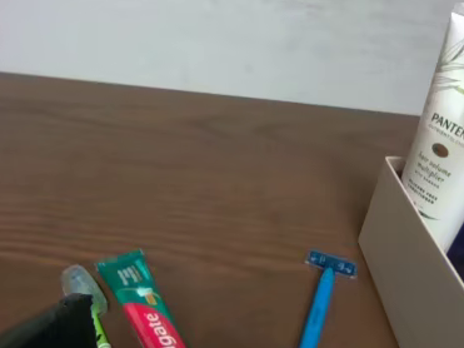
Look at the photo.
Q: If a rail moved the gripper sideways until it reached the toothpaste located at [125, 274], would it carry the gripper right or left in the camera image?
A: left
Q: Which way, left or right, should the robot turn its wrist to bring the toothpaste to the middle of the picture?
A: left
